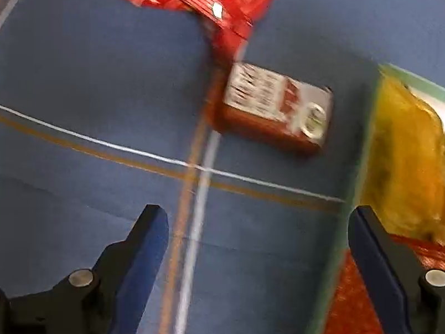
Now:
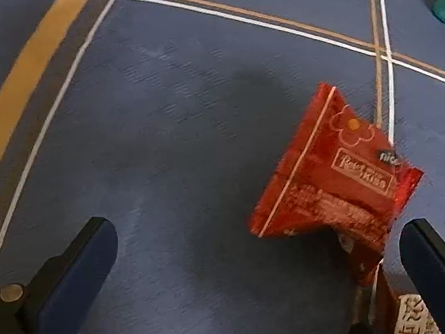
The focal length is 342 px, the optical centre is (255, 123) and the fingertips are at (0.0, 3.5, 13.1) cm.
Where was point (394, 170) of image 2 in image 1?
out of view
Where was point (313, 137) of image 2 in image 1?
out of view
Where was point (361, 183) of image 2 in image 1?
out of view
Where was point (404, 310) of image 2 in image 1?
[238, 71]
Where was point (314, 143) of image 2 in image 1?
out of view
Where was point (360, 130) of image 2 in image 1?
out of view
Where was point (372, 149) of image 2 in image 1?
out of view
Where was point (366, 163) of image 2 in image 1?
out of view
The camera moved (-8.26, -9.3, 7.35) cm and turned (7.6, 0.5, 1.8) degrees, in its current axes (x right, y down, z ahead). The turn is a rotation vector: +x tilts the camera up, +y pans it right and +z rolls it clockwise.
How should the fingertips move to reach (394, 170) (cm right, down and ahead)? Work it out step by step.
Same point in image 1: out of view, so can't triangulate
Depth ≈ 14.2 cm
Right of the camera ≈ 6.2 cm
Down from the camera ≈ 2.1 cm
From the fingertips = (right, down, depth) - fingertips = (6.2, 2.1, 14.2) - (0.0, 3.5, 13.1) = (6.2, -1.4, 1.1) cm
Between the fingers? no
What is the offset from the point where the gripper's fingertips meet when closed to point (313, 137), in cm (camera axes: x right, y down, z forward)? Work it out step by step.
Same point in image 1: out of view, so can't triangulate
Depth ≈ 14.8 cm
Right of the camera = (x - centre x) · depth / focal length = (313 - 255) · 14.8 / 342 = 2.5 cm
Down from the camera = (y - centre y) · depth / focal length = (137 - 123) · 14.8 / 342 = 0.6 cm
From the fingertips = (right, down, depth) - fingertips = (2.5, 0.6, 14.8) - (0.0, 3.5, 13.1) = (2.5, -2.9, 1.7) cm
Between the fingers? no
